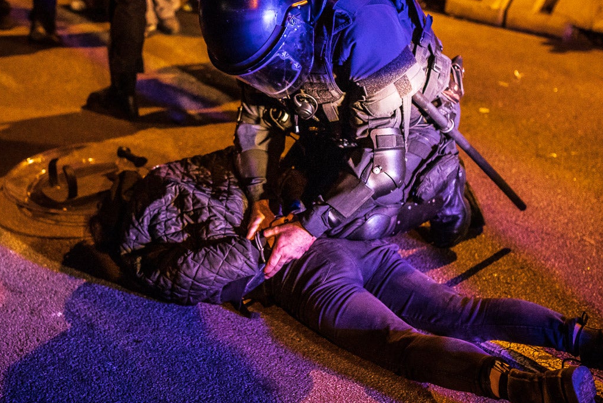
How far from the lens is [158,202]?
2745 millimetres

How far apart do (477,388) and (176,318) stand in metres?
1.20

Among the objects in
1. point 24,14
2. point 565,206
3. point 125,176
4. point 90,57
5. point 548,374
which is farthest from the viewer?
point 24,14

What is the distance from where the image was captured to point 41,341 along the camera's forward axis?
2.47m

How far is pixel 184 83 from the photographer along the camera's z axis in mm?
5210

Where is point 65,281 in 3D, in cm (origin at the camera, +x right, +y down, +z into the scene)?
(-103, 35, 282)

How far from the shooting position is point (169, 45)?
6.17 metres

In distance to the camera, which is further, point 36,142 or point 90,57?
point 90,57

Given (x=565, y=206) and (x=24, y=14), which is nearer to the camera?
(x=565, y=206)

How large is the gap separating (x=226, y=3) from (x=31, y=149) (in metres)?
2.33

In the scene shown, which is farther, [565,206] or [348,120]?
[565,206]

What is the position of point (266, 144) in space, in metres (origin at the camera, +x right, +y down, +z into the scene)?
(-0.15, -0.24, 2.82)

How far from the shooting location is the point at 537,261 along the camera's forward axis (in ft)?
10.5

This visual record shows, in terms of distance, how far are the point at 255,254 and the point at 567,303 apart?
1391 millimetres

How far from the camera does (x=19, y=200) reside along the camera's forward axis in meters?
3.37

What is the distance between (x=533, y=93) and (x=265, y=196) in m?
3.26

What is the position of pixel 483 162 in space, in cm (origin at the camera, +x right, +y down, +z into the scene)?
(83, -18, 309)

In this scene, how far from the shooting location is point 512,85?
216 inches

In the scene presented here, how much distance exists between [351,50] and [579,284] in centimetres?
157

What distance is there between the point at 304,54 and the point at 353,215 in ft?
1.99

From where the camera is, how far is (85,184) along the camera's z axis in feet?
11.4

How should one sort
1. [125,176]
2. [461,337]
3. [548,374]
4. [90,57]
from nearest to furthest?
1. [548,374]
2. [461,337]
3. [125,176]
4. [90,57]

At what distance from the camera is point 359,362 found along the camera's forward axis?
2.50 m
